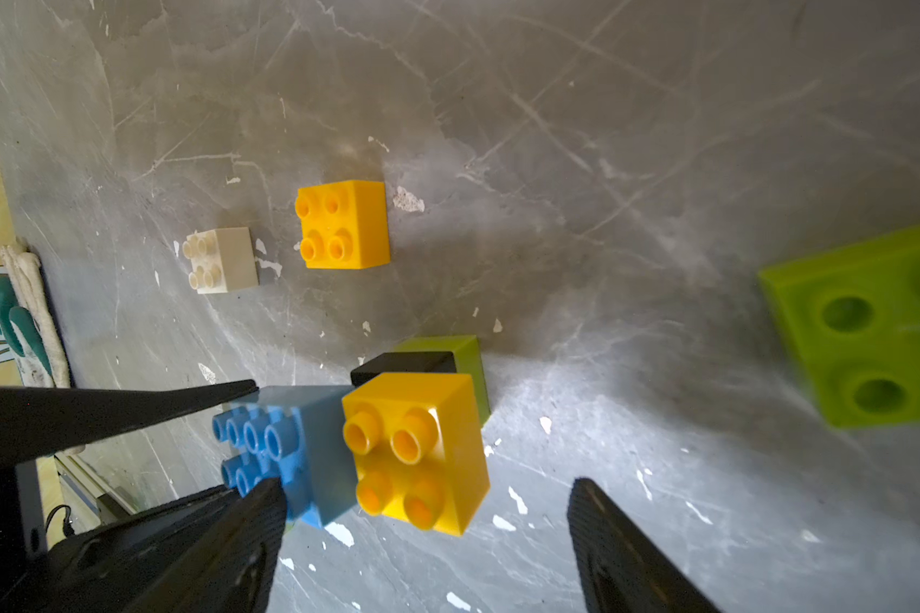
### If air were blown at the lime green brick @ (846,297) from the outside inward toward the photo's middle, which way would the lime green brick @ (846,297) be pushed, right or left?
Left.

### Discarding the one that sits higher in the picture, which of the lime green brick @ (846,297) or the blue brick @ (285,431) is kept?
The blue brick.

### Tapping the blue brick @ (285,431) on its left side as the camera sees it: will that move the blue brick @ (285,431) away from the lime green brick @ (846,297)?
No.

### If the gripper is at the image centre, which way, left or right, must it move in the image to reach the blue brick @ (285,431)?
Left.

